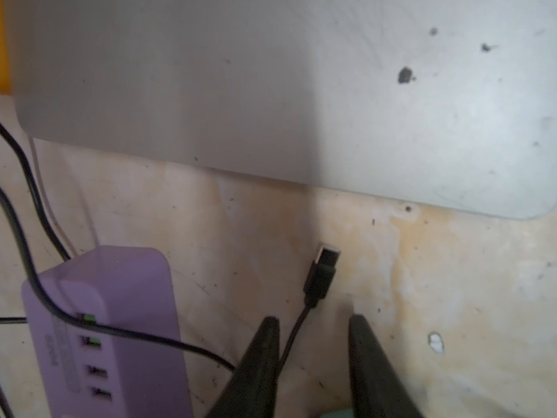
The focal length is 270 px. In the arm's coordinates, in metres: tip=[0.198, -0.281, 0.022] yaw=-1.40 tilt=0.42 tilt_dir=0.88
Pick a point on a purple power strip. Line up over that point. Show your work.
Purple power strip: at (111, 377)
Going straight down, the gripper lands at: (320, 307)
Error right in the picture ~ -0.078 m
Error up in the picture ~ -0.023 m
Picture right, in the arm's axes = (cos(yaw), sin(yaw)) = (cos(-1.40), sin(-1.40)) = (0.170, -0.985)
Picture up, in the arm's axes = (-sin(yaw), cos(yaw)) = (0.985, 0.170)
Move = error right * picture right + error up * picture up = -0.078 * (0.170, -0.985) + (-0.023) * (0.985, 0.170) = (-0.036, 0.073) m
Target = tip + move = (0.198, -0.281) + (-0.036, 0.073) = (0.162, -0.208) m
Distance to move = sqrt((-0.036)**2 + 0.073**2) = 0.081 m
Lined up before moving (within 0.02 m)? 0.081 >= 0.02, so no
